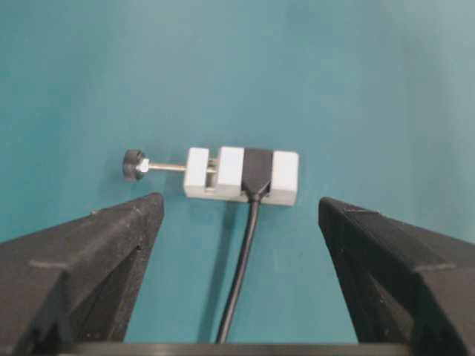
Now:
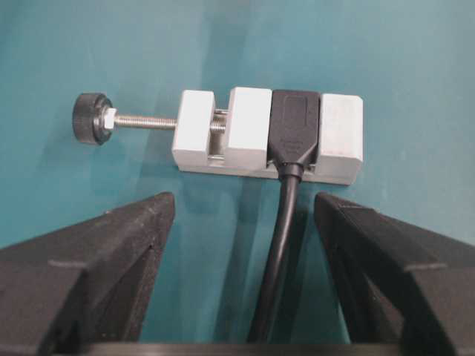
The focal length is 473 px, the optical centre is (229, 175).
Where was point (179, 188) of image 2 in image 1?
[186, 209]
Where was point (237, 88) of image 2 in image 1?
[222, 147]
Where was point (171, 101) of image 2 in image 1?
[181, 154]
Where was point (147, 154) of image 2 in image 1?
[166, 187]
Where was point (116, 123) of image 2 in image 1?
[149, 168]
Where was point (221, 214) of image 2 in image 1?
[213, 224]
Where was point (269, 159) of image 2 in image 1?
[242, 190]
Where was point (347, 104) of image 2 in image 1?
[289, 157]
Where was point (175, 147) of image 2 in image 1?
[184, 183]
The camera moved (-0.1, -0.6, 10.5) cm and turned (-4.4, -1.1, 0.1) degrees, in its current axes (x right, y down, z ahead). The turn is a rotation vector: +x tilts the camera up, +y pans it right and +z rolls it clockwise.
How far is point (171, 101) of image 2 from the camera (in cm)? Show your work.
Same point in image 1: (181, 154)
Lens distortion: small
With the camera's turn undone = (181, 154) rotated by (4.4, 1.1, -0.1) degrees = (190, 118)
Disparity in x = 190 − 171 = 19 px
Pixels from centre = 190 − 229 = -39 px
Depth = (focal length × move right − pixels from centre × move ahead) ÷ disparity = (473 × (-0.1) − (-39) × 10.5) ÷ 19 = (-47.3 − (-409.5)) ÷ 19 = 362.2 ÷ 19 = 19.1 cm
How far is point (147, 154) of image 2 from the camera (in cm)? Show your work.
Same point in image 1: (166, 187)
Lens distortion: small
With the camera's turn undone = (166, 187) rotated by (4.4, 1.1, -0.1) degrees = (175, 151)
Disparity in x = 175 − 147 = 28 px
Pixels from centre = 175 − 229 = -54 px
Depth = (focal length × move right − pixels from centre × move ahead) ÷ disparity = (473 × (-0.1) − (-54) × 10.5) ÷ 28 = (-47.3 − (-567)) ÷ 28 = 519.7 ÷ 28 = 18.6 cm
